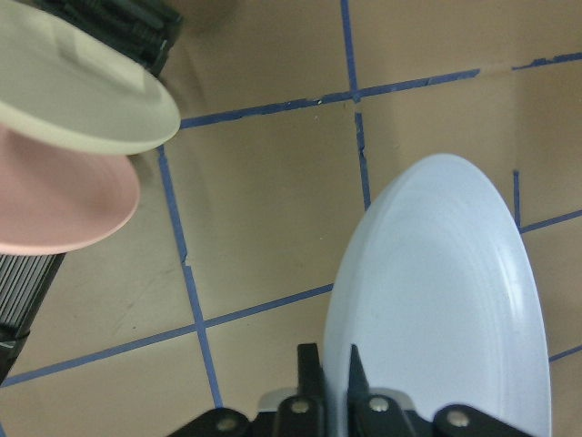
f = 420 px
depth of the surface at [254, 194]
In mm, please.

Roughly 503 mm.

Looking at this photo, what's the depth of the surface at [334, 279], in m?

0.556 m, roughly.

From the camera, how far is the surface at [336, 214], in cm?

Its depth is about 53.9 cm.

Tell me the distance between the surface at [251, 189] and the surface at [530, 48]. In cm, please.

My estimate is 42.7 cm.

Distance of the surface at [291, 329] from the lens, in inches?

It's roughly 21.8 in from the lens.

